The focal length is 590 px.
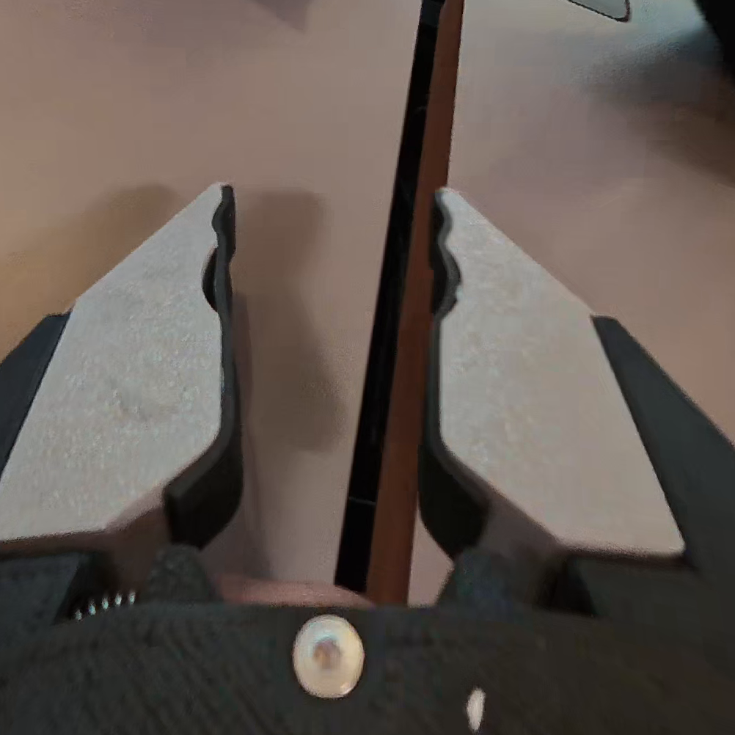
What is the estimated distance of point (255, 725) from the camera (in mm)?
52

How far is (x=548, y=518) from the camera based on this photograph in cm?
7.0

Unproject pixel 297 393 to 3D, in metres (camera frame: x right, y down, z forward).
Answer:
(-0.021, 0.005, 0.176)

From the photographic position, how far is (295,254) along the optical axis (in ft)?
0.614

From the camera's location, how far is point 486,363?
87mm

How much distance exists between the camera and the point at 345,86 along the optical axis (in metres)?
0.213

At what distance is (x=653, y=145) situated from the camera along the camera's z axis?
26.4cm

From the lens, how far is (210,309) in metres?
0.093

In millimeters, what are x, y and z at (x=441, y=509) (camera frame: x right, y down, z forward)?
(9, 17, 81)

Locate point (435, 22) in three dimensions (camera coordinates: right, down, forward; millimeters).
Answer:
(33, -165, 256)

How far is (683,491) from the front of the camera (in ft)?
0.242

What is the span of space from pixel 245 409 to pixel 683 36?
30.9 cm

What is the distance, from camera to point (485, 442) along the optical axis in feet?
0.254
